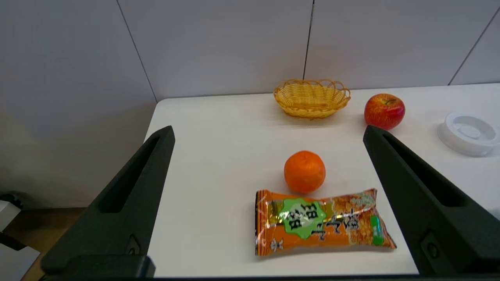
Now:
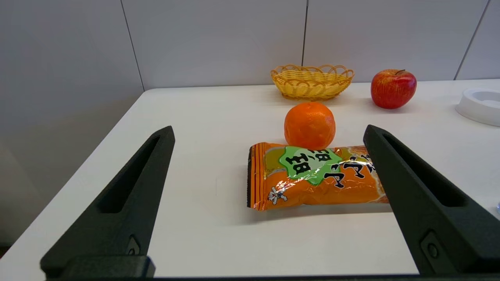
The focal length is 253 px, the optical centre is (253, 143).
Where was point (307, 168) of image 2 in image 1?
[299, 224]
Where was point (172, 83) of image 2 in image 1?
[182, 94]
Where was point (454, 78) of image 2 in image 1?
[449, 83]
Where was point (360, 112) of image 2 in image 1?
[353, 134]
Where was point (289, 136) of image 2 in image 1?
[288, 181]
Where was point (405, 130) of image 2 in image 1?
hidden
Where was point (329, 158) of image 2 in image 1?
[316, 215]
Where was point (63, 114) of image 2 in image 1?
[85, 120]
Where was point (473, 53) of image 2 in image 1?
[471, 62]
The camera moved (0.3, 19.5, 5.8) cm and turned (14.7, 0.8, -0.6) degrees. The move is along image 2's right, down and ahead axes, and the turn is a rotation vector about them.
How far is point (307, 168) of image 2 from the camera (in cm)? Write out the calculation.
Same point in image 1: (299, 224)
Lens distortion: small
Without the rotation = (299, 224) rotated by (-14.7, -0.8, 0.6) degrees = (300, 304)
Shift in y = 304 - 168 = 136 px
Pixels from centre = 304 - 143 = 161 px
Depth = (focal length × move down - pixels from centre × move ahead) / shift = (253 × 19.5 - 161 × 5.8) / 136 = (4933.5 - 933.8) / 136 = 3999.7 / 136 = 29.4 cm
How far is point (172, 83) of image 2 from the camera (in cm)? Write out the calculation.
Same point in image 1: (182, 94)
Lens distortion: small
Without the rotation = (182, 94) rotated by (-14.7, -0.8, 0.6) degrees = (180, 159)
Shift in y = 159 - 83 = 76 px
Pixels from centre = 159 - 143 = 16 px
Depth = (focal length × move down - pixels from centre × move ahead) / shift = (253 × 19.5 - 16 × 5.8) / 76 = (4933.5 - 92.8) / 76 = 4840.7 / 76 = 63.7 cm
